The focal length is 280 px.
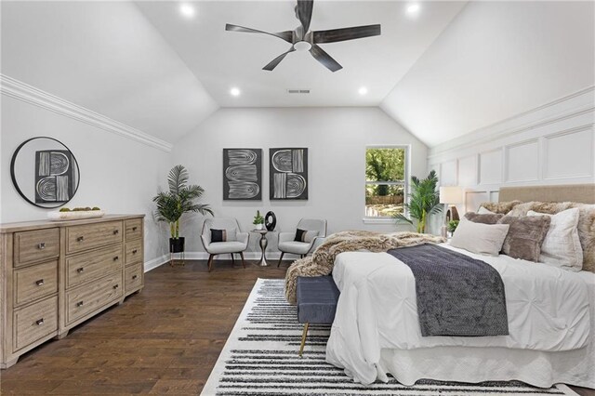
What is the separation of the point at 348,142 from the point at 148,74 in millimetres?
3715

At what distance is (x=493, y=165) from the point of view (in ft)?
12.5

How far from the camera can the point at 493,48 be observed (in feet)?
9.36

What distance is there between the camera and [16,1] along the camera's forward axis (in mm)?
2148

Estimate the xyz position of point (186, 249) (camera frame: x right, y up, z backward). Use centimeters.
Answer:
(-228, -106, -565)

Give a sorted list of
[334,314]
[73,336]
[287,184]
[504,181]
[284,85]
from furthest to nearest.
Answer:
1. [287,184]
2. [284,85]
3. [504,181]
4. [73,336]
5. [334,314]

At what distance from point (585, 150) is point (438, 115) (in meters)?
2.17

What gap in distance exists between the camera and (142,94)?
12.7 feet

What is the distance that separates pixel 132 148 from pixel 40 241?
2.55m

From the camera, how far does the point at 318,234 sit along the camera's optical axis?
5.15 meters

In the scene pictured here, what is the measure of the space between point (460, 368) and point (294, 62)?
12.4 feet

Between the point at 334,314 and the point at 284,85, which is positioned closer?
the point at 334,314

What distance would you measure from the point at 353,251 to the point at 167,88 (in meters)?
3.58

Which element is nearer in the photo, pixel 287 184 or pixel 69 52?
pixel 69 52

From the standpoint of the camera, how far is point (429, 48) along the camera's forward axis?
349 centimetres

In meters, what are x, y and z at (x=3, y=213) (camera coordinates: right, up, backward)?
(-2.68, -0.14, -2.52)

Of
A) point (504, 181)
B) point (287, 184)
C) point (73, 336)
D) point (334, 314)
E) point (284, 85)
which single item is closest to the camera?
point (334, 314)

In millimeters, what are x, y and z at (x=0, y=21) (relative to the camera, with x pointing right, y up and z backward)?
(-2350, 1394, -2184)

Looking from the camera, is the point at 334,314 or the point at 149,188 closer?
the point at 334,314

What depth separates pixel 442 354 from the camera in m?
1.92

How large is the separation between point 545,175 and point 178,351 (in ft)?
13.1

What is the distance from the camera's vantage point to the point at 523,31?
8.23 ft

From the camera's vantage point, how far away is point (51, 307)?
2.39 m
